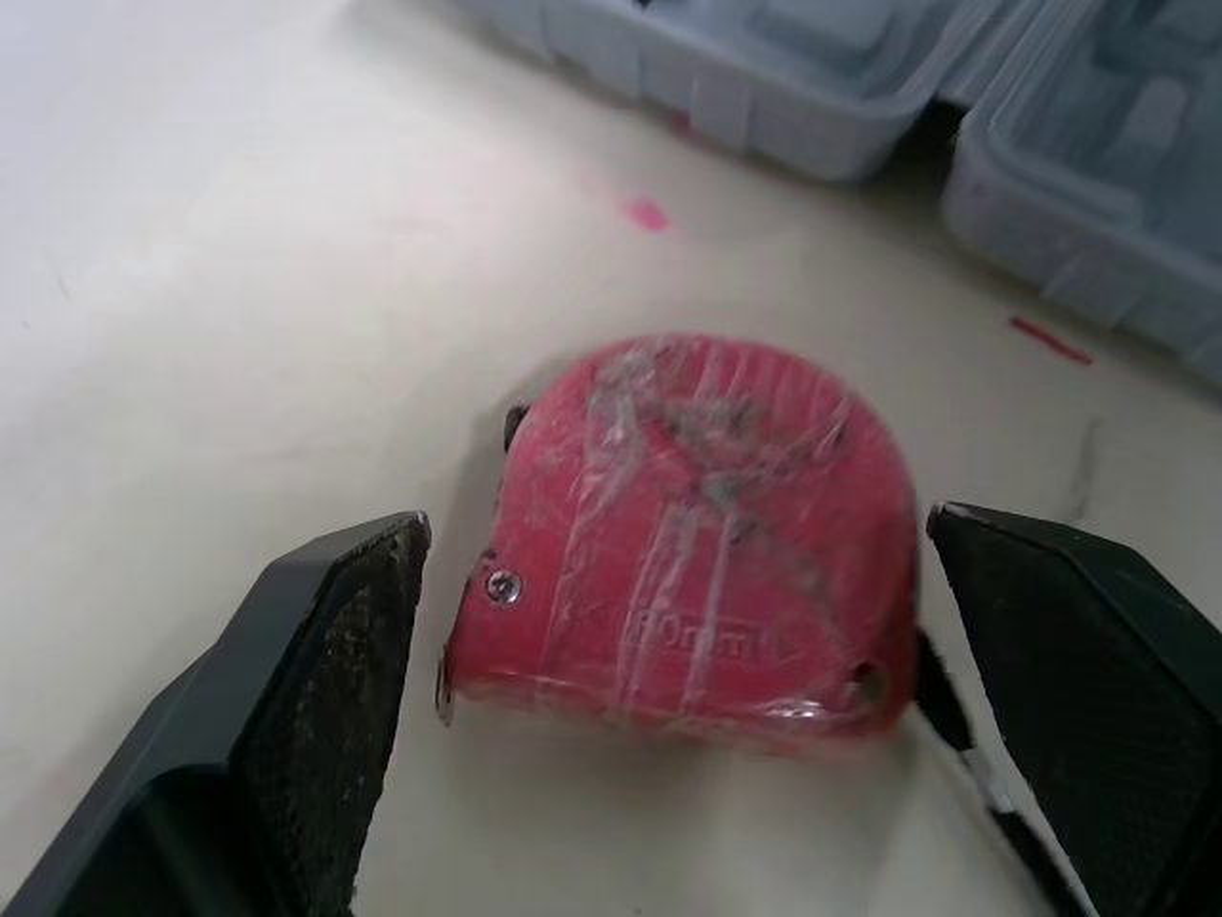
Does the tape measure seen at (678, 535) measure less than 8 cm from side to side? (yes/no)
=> Yes.
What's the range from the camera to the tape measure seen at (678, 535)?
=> 9.2 cm.
